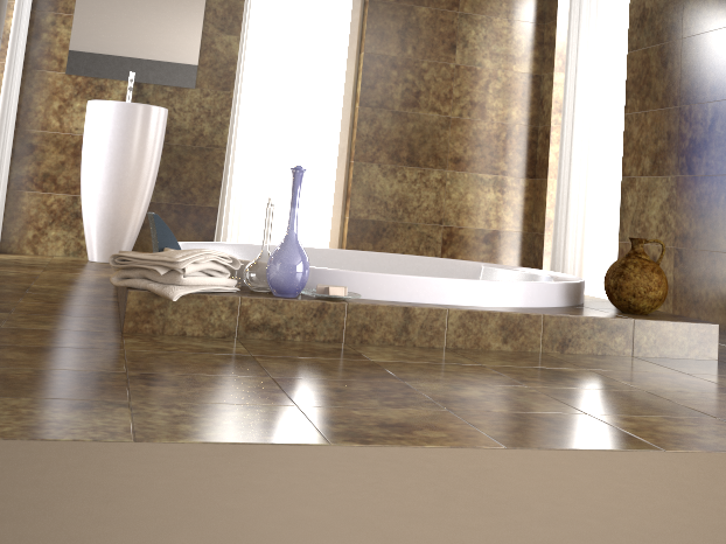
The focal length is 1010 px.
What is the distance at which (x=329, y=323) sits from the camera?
326 cm

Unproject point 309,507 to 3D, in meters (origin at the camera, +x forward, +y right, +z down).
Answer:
(1.52, -0.07, 0.32)

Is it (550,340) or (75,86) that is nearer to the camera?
(550,340)

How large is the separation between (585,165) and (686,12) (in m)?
1.27

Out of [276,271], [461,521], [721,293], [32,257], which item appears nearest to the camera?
[461,521]

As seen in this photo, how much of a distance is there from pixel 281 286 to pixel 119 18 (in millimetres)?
3476

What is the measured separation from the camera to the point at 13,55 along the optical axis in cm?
497

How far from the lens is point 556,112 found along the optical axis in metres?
6.62

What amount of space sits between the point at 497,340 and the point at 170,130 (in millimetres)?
3428

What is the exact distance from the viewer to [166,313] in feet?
10.3

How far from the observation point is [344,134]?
260 inches

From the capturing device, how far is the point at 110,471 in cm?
163

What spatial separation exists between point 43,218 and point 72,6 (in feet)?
4.17

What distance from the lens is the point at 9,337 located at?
2.84m

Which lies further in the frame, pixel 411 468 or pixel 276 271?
pixel 276 271

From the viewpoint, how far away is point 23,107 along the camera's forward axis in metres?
6.01

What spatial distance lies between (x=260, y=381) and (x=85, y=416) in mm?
574

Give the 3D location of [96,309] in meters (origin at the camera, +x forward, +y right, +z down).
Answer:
(3.63, -0.91, 0.12)

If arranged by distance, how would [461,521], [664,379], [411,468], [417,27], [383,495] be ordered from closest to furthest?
1. [461,521]
2. [383,495]
3. [411,468]
4. [664,379]
5. [417,27]

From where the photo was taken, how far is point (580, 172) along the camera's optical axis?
607 cm

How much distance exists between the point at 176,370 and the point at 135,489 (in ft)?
3.29

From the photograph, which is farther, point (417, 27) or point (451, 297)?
point (417, 27)

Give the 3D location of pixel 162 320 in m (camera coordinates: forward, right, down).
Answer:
(3.14, -0.59, 0.13)
